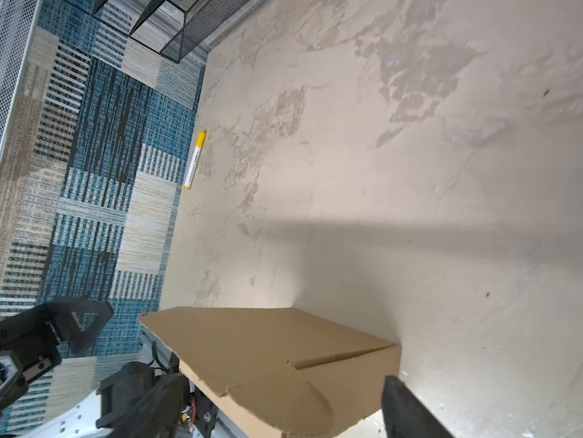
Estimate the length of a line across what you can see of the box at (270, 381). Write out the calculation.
True size: about 16.8 cm
Endpoints: (165, 346), (371, 415)
Apparent size = sqrt((371 - 165)^2 + (415 - 346)^2) = 217 px
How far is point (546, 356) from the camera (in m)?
0.195
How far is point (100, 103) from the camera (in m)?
0.658
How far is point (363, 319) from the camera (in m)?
0.299
